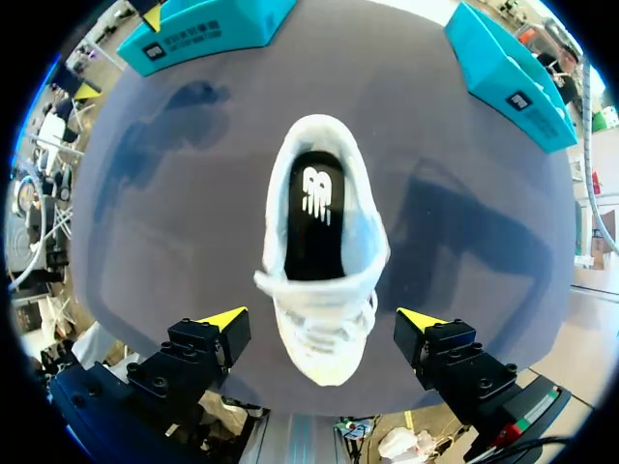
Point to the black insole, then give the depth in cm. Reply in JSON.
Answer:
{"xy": [311, 217], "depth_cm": 20.4}

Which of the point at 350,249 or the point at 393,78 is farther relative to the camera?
the point at 393,78

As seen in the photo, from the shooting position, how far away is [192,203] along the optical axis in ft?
0.794

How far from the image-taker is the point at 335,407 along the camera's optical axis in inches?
9.94

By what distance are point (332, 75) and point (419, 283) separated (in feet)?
1.108

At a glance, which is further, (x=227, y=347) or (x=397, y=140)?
(x=397, y=140)

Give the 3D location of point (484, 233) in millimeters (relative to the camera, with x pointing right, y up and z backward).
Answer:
(262, 7, -256)

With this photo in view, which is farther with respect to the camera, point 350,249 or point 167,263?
point 167,263

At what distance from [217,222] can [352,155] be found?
0.193 metres

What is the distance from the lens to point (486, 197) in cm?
25.5

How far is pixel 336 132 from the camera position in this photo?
139mm

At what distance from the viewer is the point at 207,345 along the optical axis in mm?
63

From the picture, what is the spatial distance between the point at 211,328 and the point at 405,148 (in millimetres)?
292

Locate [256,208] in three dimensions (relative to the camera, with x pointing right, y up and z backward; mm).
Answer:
(-83, 37, -245)

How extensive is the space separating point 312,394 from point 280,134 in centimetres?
38.8

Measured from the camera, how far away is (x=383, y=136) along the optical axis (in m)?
0.248

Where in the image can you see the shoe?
(324, 279)

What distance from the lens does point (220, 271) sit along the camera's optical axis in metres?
0.245

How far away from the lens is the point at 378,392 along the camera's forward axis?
0.254m
